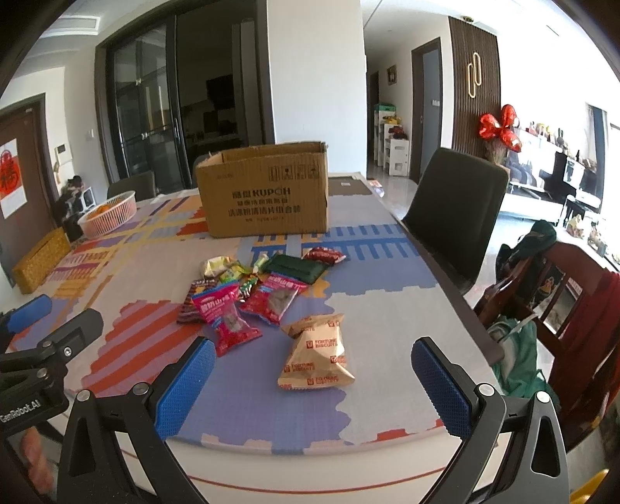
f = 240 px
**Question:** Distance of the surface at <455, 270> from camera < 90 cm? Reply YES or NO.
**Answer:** YES.

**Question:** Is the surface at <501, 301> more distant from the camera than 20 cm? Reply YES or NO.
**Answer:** YES.

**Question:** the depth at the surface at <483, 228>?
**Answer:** 56.4 cm.

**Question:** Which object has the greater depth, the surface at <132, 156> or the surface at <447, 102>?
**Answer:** The surface at <447, 102>.

